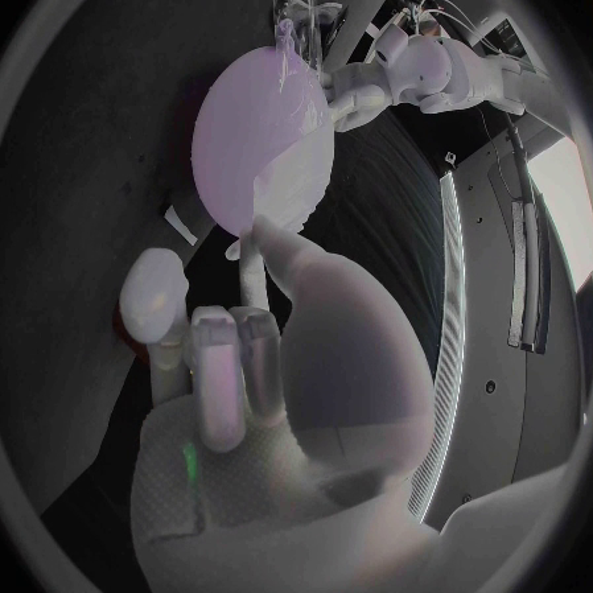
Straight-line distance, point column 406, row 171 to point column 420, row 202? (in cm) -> 27.8 cm
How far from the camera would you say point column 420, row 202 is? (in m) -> 1.378 m
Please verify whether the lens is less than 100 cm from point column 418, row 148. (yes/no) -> no
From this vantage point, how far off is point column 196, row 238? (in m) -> 0.302 m
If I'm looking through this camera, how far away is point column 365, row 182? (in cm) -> 106.3 cm
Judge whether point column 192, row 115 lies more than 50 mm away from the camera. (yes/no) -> yes
